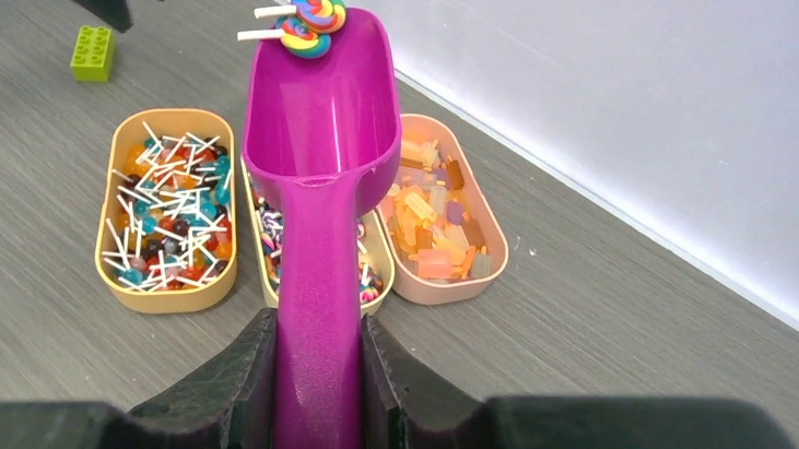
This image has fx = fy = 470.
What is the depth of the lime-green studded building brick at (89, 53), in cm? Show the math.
Real span ~ 3.8 cm
Edge pixels: (74, 50), (112, 58)
Span in the image = sqrt((112 - 74)**2 + (58 - 50)**2) = 39 px
Distance from the camera = focal length * real span / span in the image = 470 * 3.8 / 39 = 45.8 cm
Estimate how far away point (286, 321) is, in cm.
12.5
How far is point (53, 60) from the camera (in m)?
0.506
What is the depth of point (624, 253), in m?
0.468
